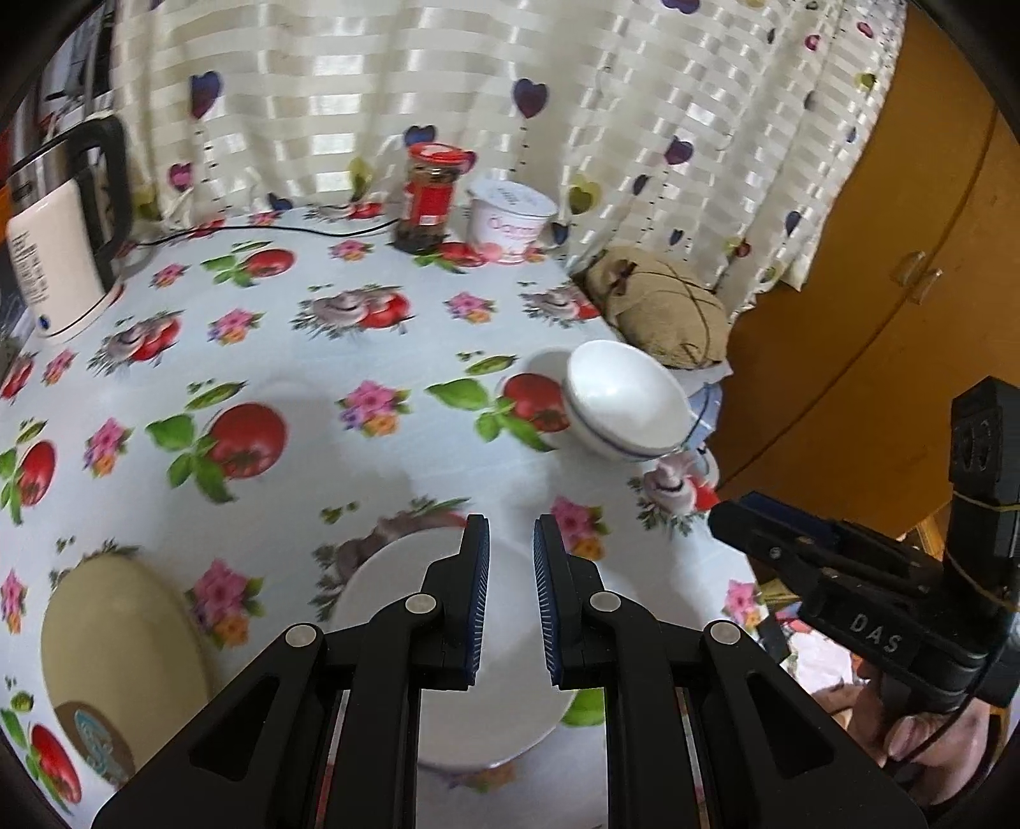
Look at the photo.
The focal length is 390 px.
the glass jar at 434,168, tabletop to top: 13.2 cm.
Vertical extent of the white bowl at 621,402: 6.1 cm.
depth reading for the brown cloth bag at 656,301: 60.7 cm.
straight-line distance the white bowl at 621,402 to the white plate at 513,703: 27.0 cm.
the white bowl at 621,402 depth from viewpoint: 34.5 cm.
